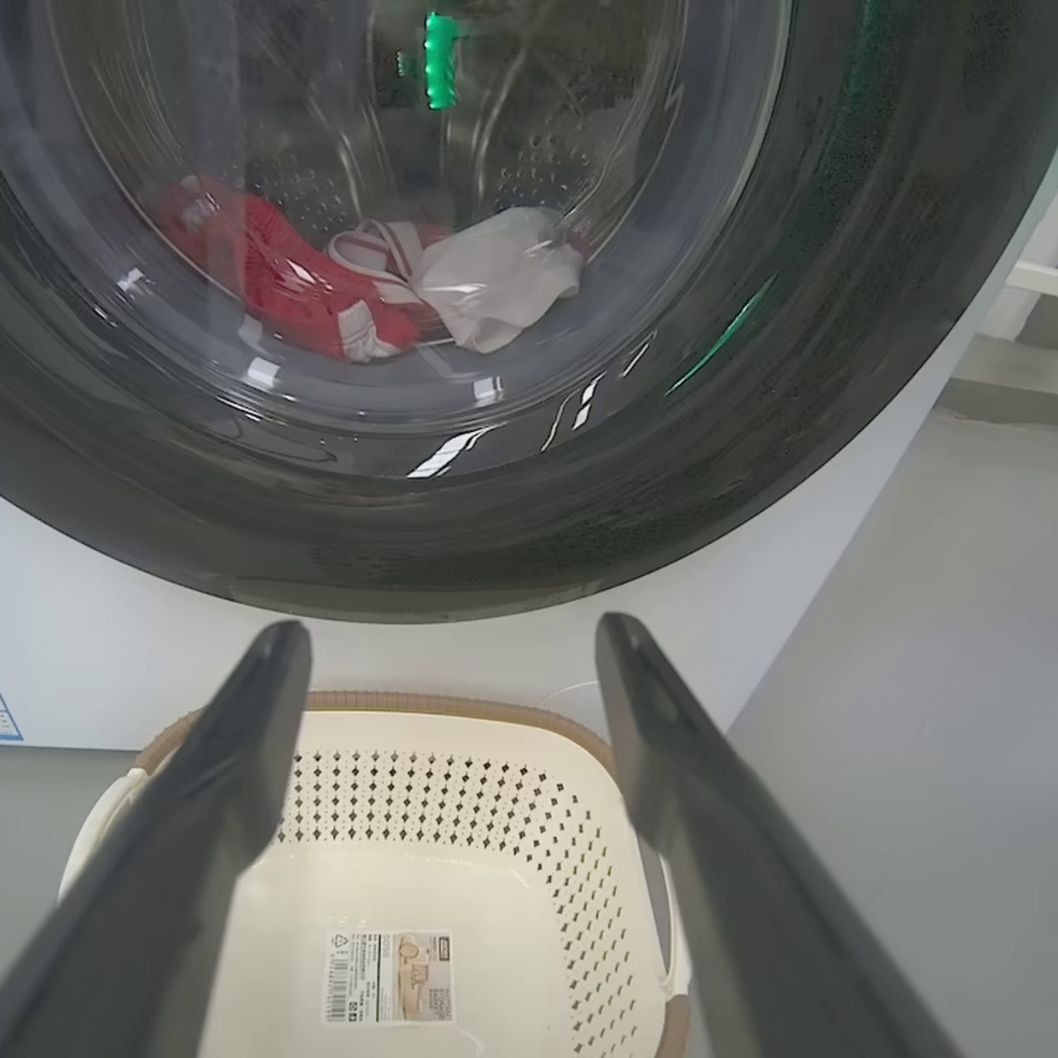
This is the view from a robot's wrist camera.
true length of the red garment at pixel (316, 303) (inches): 6
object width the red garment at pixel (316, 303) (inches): 2
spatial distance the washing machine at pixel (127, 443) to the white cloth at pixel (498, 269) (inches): 9
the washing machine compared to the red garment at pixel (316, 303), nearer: washing machine
